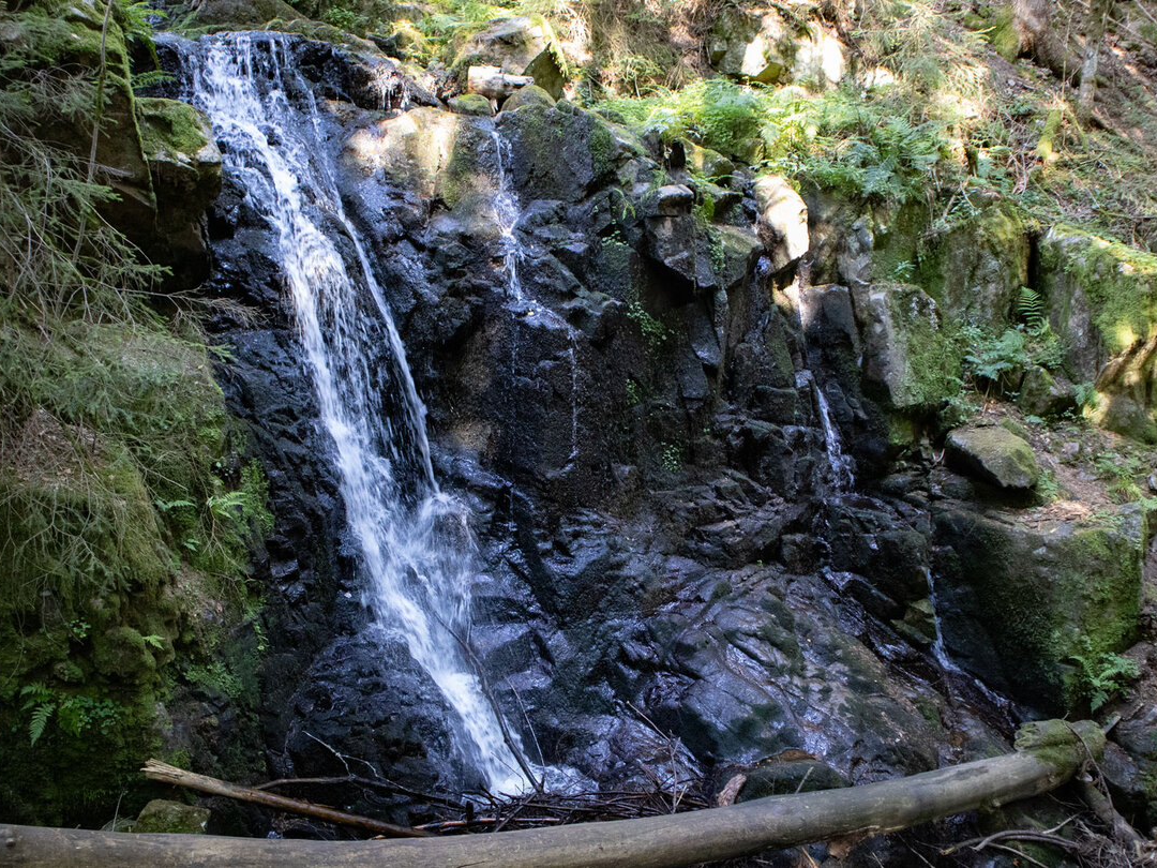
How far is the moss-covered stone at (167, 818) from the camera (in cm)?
347.9
